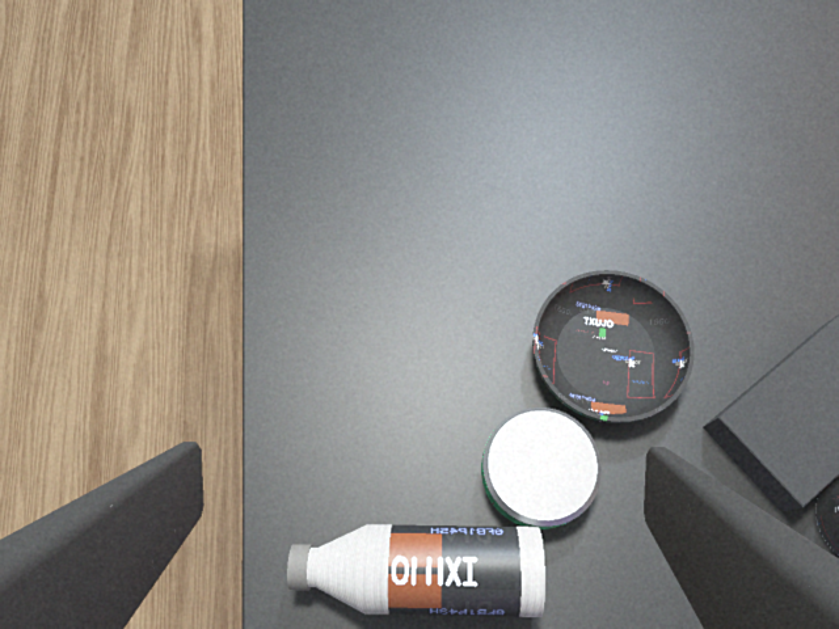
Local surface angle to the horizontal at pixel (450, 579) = 14 degrees
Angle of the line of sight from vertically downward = 21 degrees
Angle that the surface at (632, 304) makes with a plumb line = 56 degrees
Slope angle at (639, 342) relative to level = 0 degrees
